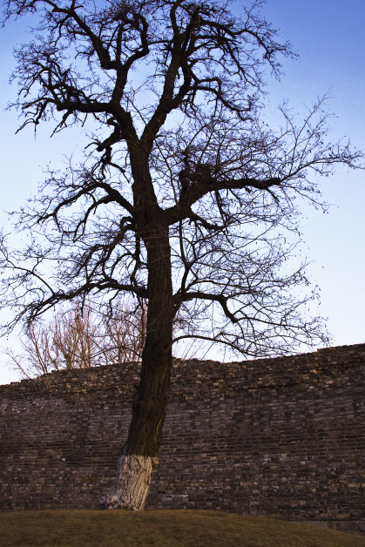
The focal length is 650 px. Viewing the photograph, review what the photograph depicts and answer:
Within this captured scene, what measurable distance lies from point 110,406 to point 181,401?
2338 millimetres

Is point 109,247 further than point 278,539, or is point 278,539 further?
point 109,247

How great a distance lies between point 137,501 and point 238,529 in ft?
6.33

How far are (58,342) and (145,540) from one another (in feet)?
86.1

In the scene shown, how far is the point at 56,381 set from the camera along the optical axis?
59.2 feet

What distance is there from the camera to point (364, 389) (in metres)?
12.8

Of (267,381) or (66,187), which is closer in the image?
(66,187)

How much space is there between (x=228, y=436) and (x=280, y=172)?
617cm

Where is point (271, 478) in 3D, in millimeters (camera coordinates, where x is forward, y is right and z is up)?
(13134, 1780, -4110)

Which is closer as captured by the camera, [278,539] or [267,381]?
[278,539]

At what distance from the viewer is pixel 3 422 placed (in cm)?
1870

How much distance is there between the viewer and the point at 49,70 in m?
12.6

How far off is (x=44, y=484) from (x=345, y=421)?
8.10 meters

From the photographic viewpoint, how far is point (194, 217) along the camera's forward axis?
38.1 feet

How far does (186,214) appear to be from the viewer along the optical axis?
11566mm

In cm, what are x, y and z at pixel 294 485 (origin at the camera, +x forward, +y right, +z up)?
(1275, 217, -412)

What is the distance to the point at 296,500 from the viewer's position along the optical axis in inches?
496

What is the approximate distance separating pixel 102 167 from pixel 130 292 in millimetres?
2602

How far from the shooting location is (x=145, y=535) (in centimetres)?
852

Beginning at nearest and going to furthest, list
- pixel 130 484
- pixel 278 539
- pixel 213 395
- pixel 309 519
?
pixel 278 539
pixel 130 484
pixel 309 519
pixel 213 395

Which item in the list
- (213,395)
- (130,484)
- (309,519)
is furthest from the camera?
(213,395)

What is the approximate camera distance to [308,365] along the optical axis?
13601mm

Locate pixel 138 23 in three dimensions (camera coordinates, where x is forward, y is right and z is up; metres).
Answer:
(12.56, -0.88, 4.92)
